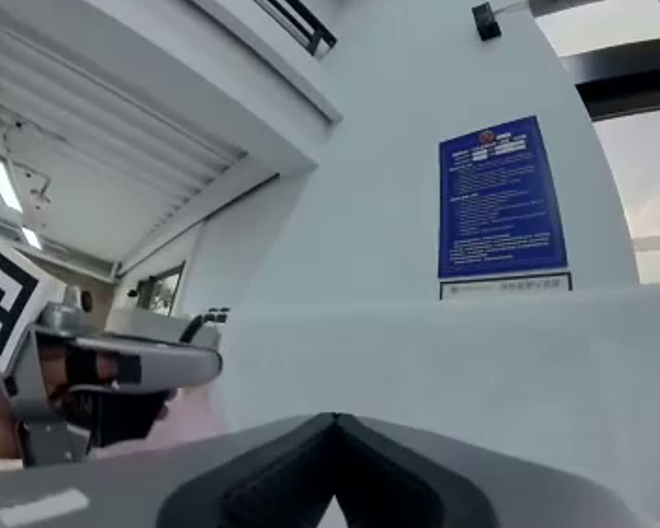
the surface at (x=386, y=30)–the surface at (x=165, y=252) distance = 286 centimeters
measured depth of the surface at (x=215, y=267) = 171 centimeters
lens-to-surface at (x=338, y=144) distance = 124 centimeters
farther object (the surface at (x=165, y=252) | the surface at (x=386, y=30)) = The surface at (x=165, y=252)
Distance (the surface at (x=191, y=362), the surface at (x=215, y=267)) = 165 centimeters
